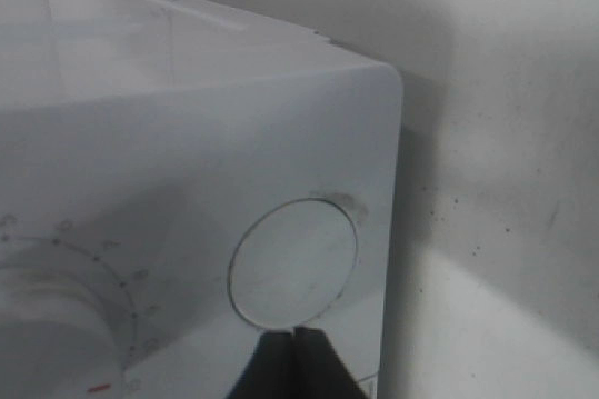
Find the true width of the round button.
36 millimeters.
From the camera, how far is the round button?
133 millimeters.
